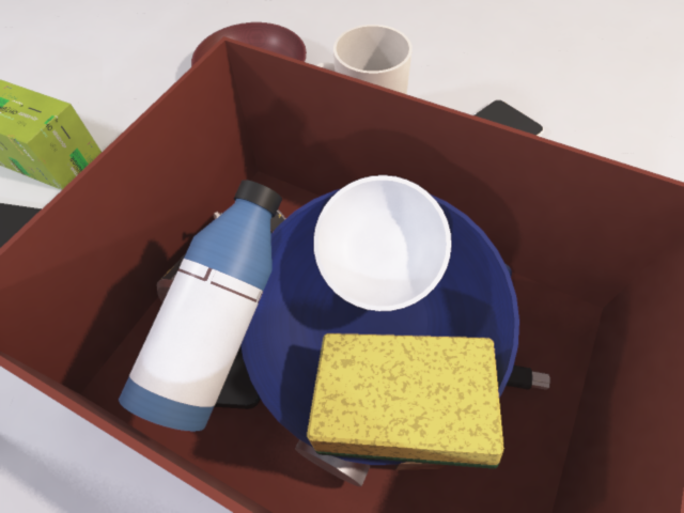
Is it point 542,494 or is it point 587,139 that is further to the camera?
point 587,139

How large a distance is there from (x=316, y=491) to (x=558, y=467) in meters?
0.194

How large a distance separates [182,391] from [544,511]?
0.288 meters

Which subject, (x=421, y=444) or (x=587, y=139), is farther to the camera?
(x=587, y=139)

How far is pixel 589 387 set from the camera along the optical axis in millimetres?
393

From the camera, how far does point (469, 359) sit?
29.6cm

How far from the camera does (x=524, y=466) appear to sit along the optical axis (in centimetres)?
37.5

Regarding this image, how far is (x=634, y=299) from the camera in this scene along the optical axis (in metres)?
0.376

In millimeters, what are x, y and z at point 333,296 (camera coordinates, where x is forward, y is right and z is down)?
(370, -6, 32)

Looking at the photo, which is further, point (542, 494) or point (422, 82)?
point (422, 82)

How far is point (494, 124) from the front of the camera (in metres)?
0.344

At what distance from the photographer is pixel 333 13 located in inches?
28.19

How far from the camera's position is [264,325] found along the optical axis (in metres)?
0.345

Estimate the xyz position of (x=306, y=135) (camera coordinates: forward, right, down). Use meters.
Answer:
(0.453, -0.035, -0.118)

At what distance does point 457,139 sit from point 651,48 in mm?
490

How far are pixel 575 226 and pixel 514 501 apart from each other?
0.734 ft

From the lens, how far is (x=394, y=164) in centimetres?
42.6
